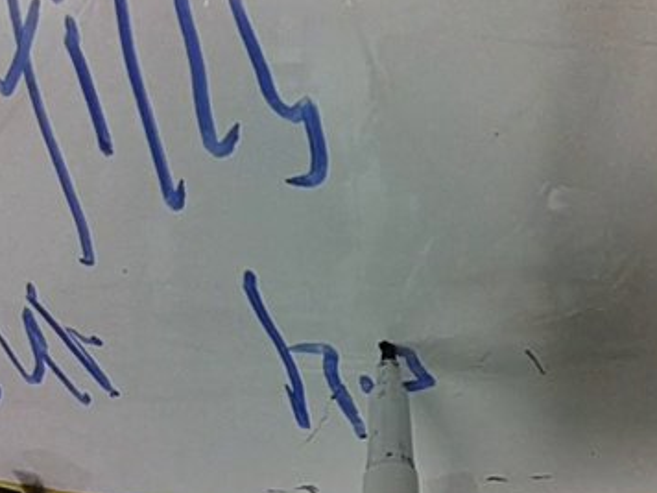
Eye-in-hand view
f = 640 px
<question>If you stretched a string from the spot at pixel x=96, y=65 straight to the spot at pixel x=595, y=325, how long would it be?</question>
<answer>Looks like 0.118 metres.</answer>
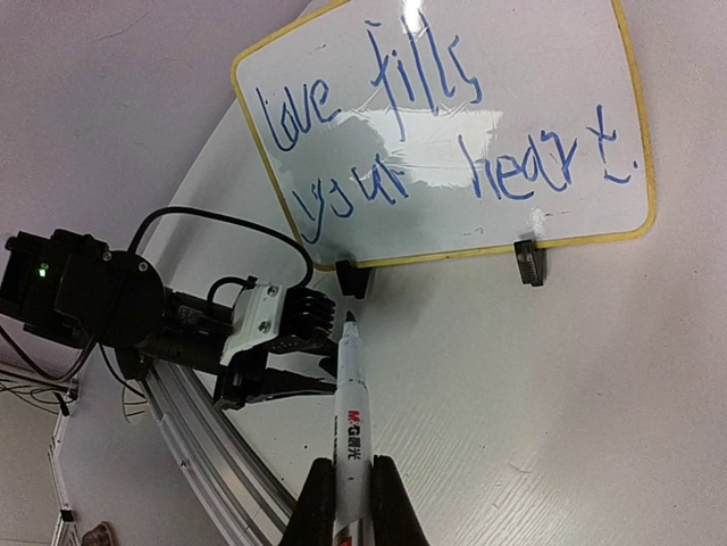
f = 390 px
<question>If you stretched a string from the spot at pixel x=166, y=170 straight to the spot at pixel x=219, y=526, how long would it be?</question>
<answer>Looks like 0.632 metres.</answer>
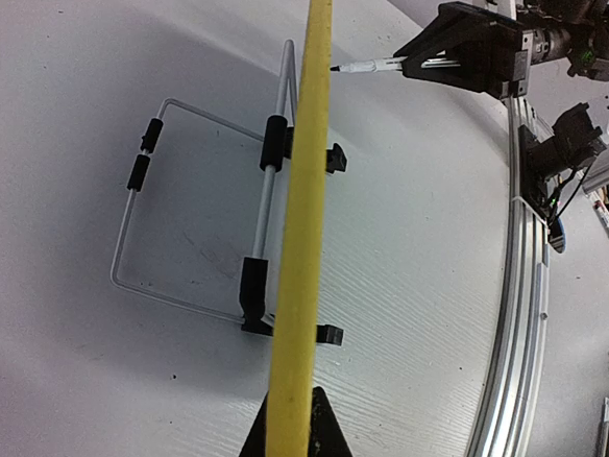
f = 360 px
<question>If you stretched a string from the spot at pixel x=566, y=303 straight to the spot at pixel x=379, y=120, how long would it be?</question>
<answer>Looks like 0.418 metres.</answer>
